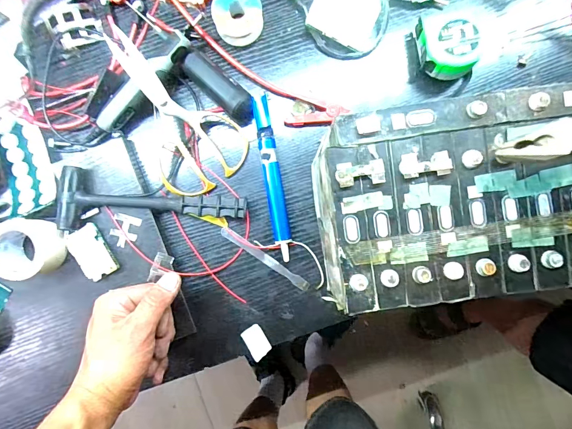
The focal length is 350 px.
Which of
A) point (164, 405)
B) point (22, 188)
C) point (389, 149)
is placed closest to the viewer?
point (389, 149)

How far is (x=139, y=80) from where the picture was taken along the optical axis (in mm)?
366

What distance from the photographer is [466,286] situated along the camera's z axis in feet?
1.037

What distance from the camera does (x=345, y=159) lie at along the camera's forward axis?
0.311 metres

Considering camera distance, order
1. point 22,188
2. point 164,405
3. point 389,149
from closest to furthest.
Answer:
point 389,149
point 22,188
point 164,405

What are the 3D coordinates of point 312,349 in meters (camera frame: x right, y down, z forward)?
(0.076, 0.394, 1.034)

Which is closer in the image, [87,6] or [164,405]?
[87,6]

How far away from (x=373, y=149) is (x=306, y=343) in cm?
85.5

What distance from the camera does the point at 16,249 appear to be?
1.249 ft

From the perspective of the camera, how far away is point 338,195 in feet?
1.029

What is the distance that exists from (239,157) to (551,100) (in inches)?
11.91

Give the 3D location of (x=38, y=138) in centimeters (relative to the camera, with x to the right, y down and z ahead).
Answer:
(-29.0, -8.9, 40.2)

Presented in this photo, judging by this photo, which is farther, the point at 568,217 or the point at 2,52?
the point at 2,52

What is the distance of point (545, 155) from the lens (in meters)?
0.268

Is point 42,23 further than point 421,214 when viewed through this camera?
Yes

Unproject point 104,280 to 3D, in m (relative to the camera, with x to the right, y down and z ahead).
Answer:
(-0.211, 0.076, 0.402)

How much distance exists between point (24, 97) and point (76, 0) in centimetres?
12.9

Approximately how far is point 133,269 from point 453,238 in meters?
0.341

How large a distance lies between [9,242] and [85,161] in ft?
0.389

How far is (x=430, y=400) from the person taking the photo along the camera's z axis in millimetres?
1088

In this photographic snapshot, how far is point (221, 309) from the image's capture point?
41.5 cm

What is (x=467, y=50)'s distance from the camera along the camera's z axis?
0.373 m

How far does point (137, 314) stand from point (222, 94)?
0.789 feet
